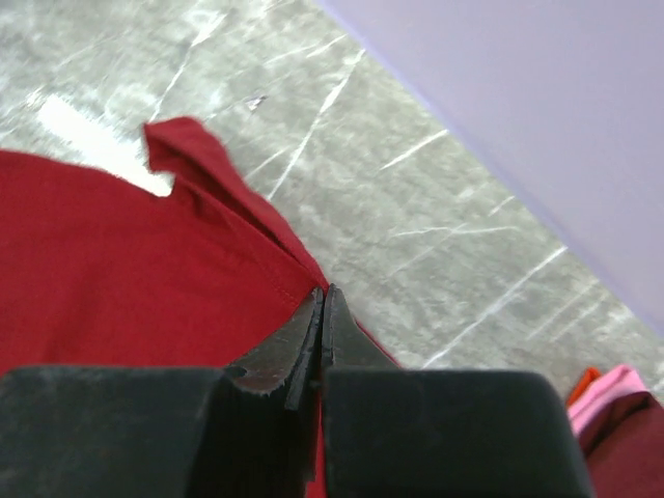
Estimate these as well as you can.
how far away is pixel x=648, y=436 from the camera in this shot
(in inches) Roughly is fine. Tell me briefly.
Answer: About 12 inches from the camera.
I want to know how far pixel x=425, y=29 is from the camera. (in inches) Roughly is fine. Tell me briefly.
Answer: It's roughly 12 inches from the lens.
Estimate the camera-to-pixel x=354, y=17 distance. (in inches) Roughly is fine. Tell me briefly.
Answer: 12 inches.
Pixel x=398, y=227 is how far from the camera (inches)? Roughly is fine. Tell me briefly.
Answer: Its depth is about 13 inches.
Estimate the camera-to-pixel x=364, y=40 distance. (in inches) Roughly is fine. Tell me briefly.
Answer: Approximately 12 inches.
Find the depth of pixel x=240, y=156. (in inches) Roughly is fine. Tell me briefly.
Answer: Around 12 inches.
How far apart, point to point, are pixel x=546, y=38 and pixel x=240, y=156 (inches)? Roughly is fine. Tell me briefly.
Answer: Straight line: 9 inches.
